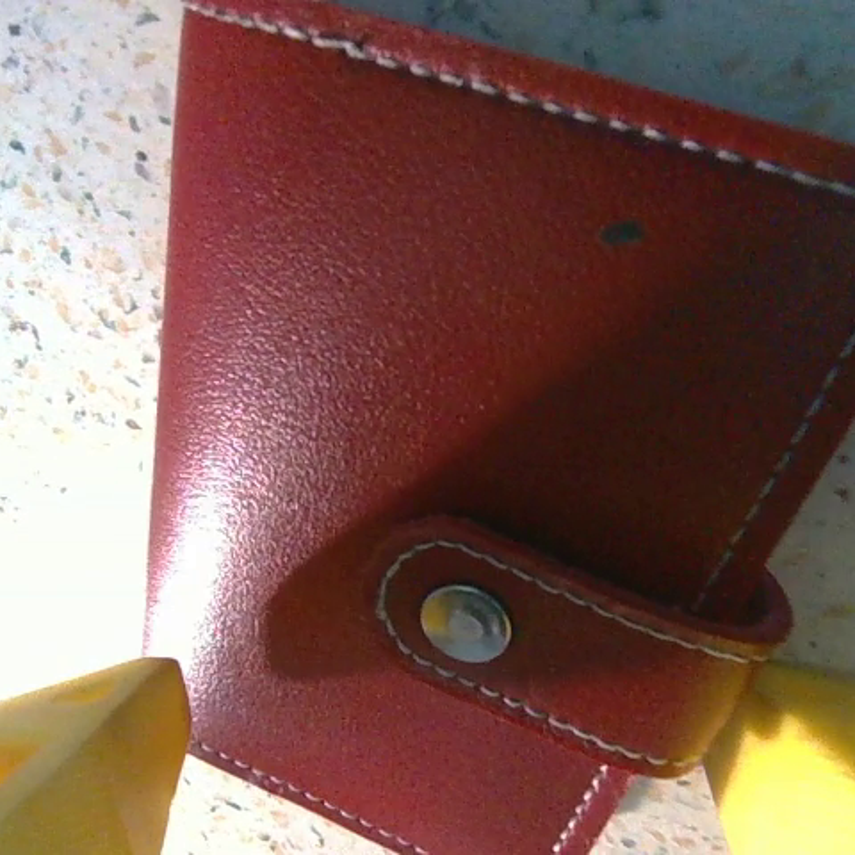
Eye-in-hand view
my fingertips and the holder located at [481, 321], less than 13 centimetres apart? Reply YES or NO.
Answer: YES
